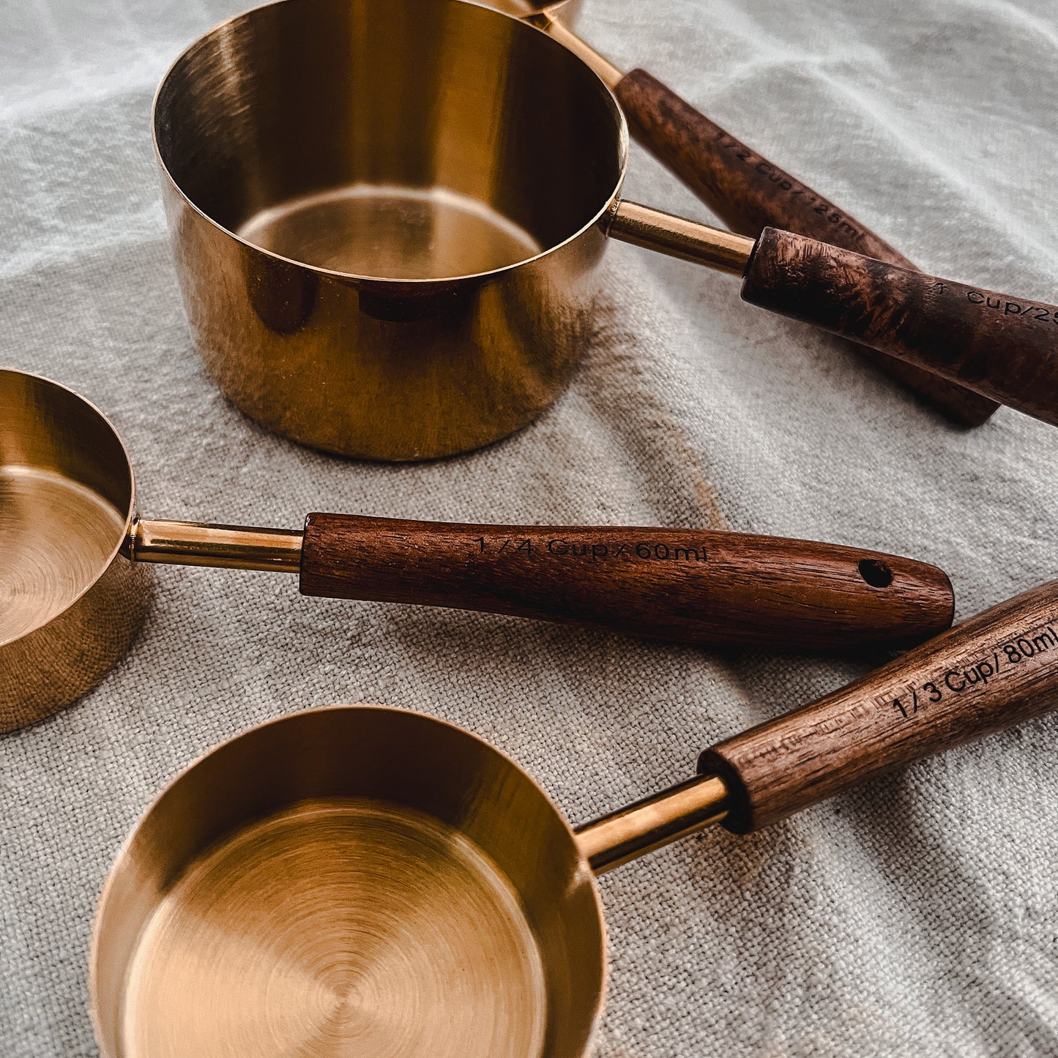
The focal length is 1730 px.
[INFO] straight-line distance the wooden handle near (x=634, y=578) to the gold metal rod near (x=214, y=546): 62 millimeters
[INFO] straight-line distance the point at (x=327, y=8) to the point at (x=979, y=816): 182 millimeters
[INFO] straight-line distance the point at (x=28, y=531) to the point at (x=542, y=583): 84 millimeters
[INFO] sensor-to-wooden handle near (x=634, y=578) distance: 254 millimeters
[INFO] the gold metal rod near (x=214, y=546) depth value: 254 millimeters
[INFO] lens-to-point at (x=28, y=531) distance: 274 millimeters
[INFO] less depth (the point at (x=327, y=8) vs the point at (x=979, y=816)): the point at (x=979, y=816)
